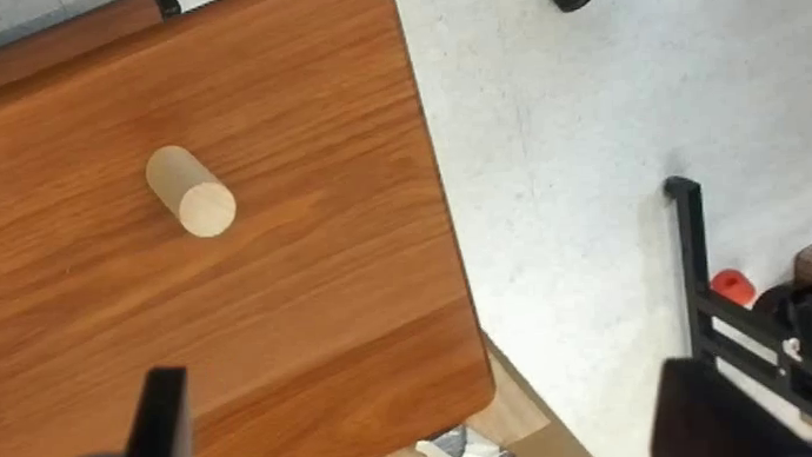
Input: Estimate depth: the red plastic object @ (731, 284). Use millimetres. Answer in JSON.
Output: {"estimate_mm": 1652}
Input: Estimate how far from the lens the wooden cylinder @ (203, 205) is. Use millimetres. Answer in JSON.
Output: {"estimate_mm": 457}
